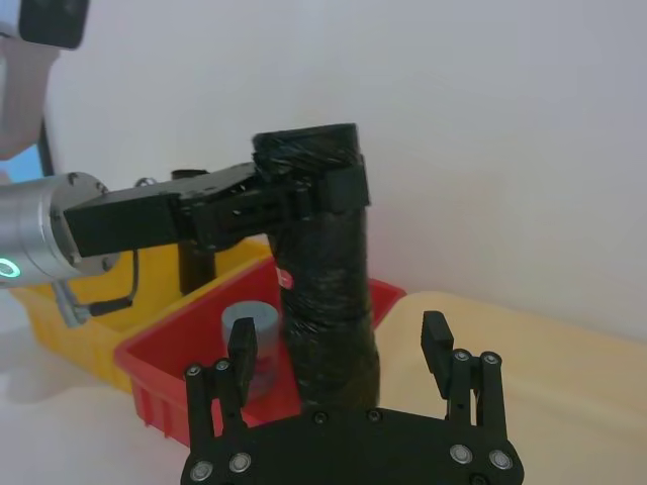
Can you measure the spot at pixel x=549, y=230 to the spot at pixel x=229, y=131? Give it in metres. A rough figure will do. Estimated: 0.42 m.
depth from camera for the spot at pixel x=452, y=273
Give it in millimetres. 464 mm.
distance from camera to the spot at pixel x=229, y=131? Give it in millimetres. Close to 563 mm.
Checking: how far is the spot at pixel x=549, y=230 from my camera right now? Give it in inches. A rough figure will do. Roughly 16 in from the viewpoint.
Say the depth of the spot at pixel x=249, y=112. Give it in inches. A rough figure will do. About 21 in from the camera.
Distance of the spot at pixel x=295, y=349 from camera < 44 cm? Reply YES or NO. YES.
